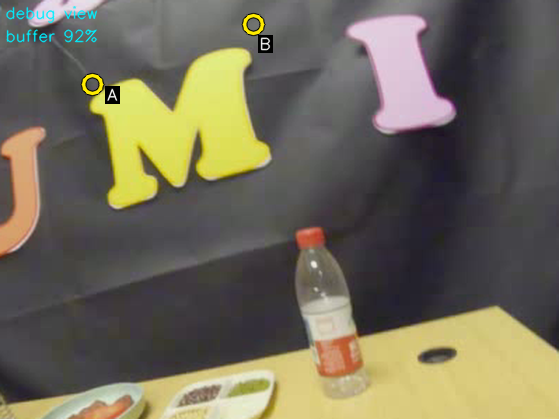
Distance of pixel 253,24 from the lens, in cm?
93.1 cm.
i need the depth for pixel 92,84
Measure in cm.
95.6 cm.
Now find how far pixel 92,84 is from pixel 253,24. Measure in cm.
39.1 cm.
